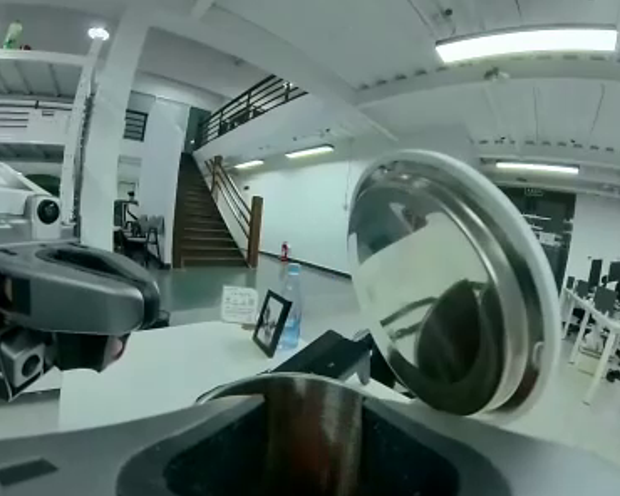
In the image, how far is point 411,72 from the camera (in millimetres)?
2304

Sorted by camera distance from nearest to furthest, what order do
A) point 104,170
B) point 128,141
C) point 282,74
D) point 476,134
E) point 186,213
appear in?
point 104,170, point 282,74, point 476,134, point 186,213, point 128,141

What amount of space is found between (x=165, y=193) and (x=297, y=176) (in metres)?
2.442

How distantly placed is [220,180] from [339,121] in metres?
2.509

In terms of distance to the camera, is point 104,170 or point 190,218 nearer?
point 104,170

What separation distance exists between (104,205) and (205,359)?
1479 mm

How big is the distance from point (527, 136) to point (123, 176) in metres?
7.863

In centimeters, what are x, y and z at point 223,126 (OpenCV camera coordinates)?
(-180.8, -257.9, 498.3)

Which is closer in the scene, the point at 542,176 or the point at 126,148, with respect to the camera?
the point at 542,176

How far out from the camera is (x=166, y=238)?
3.415m

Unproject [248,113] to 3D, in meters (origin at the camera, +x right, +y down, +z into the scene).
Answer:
(-1.191, -2.649, 4.631)

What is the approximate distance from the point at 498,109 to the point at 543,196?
2.570 metres

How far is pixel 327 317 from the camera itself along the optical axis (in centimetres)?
289.6

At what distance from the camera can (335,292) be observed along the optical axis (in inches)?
153.84

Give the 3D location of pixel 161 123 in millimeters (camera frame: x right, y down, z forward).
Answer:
(-2485, -2145, 3749)

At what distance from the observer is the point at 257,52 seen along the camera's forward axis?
6.721ft

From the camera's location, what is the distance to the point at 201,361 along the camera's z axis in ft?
1.749

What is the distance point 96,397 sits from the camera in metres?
0.330

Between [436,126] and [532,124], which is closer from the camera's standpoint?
[532,124]

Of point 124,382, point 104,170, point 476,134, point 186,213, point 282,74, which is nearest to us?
point 124,382

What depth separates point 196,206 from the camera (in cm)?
442.2

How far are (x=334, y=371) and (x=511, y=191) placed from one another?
549.8cm

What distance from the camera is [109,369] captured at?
420 mm
